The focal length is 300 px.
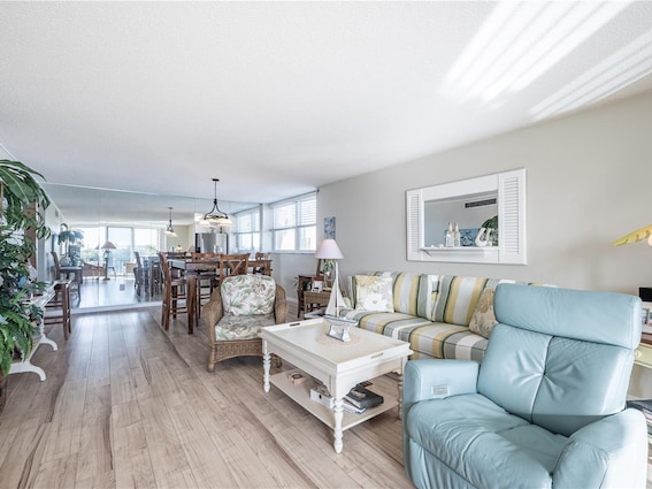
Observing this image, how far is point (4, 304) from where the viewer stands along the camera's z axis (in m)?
2.11

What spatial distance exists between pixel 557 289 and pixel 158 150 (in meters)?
3.98

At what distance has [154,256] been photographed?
6248mm

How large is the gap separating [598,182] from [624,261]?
2.17 feet

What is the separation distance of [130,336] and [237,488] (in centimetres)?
339

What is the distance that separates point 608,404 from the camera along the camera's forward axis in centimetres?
127

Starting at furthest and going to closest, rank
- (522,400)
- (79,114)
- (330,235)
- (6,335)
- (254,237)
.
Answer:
(254,237)
(330,235)
(79,114)
(6,335)
(522,400)

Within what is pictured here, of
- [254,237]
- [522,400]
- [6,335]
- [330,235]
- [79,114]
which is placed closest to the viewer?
[522,400]

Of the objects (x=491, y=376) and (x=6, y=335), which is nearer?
(x=491, y=376)

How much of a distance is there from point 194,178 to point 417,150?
3519 millimetres

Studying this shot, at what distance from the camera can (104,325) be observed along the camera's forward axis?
4731 mm

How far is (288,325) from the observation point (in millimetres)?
2677

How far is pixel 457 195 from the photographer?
134 inches

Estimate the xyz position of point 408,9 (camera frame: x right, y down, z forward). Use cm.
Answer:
(40, -113, 145)

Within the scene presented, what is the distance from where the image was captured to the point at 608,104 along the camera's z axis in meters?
2.36

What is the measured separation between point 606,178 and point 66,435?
4312mm

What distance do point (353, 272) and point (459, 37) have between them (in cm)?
356

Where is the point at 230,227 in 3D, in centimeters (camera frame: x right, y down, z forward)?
(-227, -41, 724)

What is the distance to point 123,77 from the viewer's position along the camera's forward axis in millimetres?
2064

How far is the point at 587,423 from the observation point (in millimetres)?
1281

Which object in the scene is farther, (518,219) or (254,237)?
(254,237)

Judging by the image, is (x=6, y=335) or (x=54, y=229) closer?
(x=6, y=335)

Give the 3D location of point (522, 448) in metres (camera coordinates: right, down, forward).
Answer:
(0.79, 0.82, 1.20)
